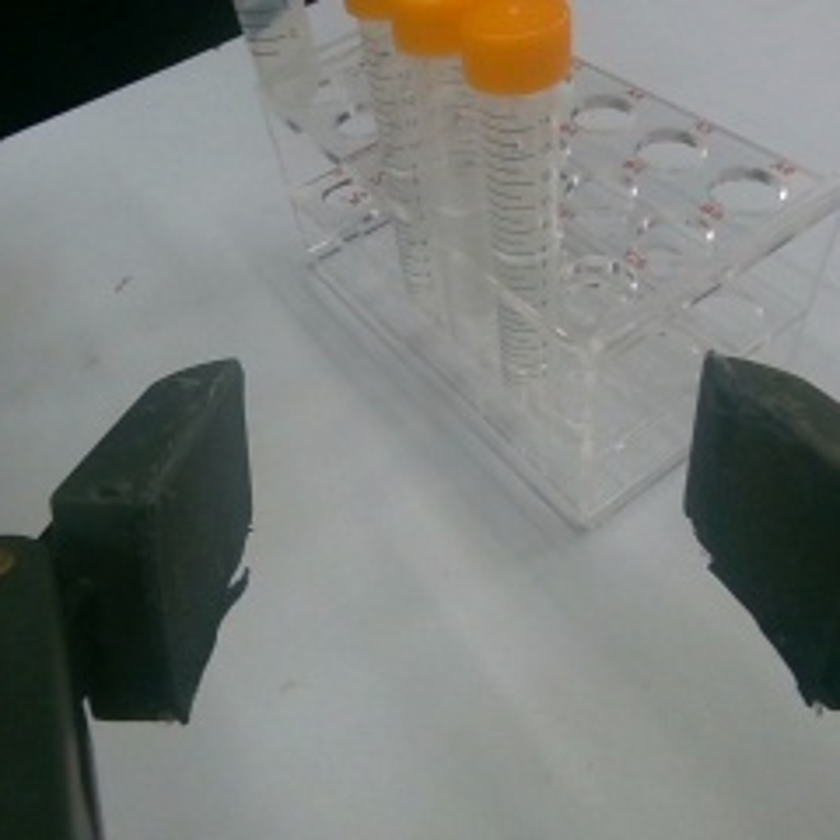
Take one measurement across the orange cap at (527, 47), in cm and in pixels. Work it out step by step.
Real span ~ 1.9 cm
Opposite edges: (463, 47), (568, 47)
Span in the image = 568 - 463 = 105 px
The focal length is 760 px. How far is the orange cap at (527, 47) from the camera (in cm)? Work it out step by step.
Distance = focal length * real span / span in the image = 760 * 1.9 / 105 = 13.8 cm
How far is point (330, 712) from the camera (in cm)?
18.7
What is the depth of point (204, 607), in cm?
8.4
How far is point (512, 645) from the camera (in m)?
0.19
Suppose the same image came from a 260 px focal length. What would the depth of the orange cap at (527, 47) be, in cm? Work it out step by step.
Distance = focal length * real span / span in the image = 260 * 1.9 / 105 = 4.7 cm
